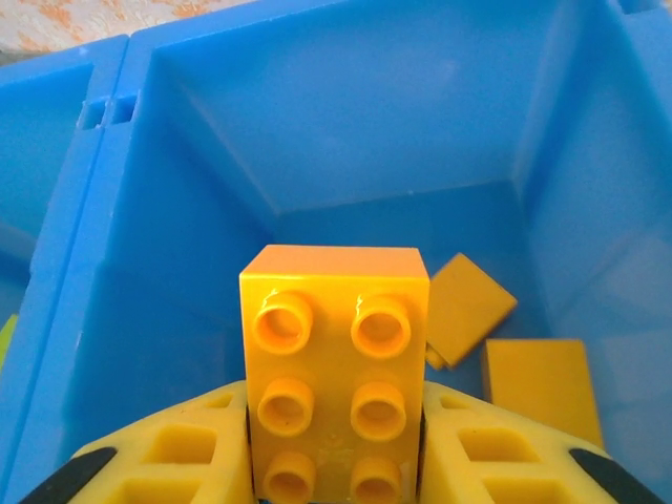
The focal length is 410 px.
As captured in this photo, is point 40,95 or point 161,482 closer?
point 161,482

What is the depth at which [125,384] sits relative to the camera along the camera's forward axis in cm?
10.4

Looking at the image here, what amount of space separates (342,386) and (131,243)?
0.07 metres

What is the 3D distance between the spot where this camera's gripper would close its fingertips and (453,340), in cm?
8.4

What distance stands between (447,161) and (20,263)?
0.806ft

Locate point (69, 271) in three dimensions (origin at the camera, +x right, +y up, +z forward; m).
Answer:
(-0.068, -0.006, 0.102)

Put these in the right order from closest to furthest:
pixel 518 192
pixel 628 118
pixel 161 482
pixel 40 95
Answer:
pixel 161 482, pixel 628 118, pixel 40 95, pixel 518 192

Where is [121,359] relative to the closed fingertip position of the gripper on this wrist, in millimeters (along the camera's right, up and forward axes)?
(-56, 7, 10)

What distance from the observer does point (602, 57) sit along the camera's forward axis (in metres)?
0.11

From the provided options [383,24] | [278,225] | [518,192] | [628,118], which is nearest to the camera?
[628,118]

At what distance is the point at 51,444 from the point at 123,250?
0.155ft

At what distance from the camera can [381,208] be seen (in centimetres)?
21.4

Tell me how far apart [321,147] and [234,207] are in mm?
46

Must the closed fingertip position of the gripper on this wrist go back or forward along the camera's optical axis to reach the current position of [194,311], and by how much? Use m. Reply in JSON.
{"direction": "forward", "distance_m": 0.045}

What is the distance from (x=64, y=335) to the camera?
3.72 inches

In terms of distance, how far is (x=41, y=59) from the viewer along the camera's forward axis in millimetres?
146

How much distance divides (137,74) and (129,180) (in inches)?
1.53

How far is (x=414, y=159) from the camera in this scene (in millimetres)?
187

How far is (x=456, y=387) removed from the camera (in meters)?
0.17

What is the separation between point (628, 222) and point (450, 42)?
78mm

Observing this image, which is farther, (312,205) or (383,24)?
(312,205)

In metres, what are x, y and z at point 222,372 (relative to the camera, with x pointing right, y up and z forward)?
(-0.044, -0.046, 0.151)

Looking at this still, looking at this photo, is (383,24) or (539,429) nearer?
(539,429)

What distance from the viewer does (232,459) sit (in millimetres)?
60

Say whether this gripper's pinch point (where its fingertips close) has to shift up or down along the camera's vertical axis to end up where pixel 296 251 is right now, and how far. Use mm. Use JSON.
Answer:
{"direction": "up", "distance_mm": 35}

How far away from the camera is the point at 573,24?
4.75 inches

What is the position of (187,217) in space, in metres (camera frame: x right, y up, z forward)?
(-0.053, 0.011, 0.141)
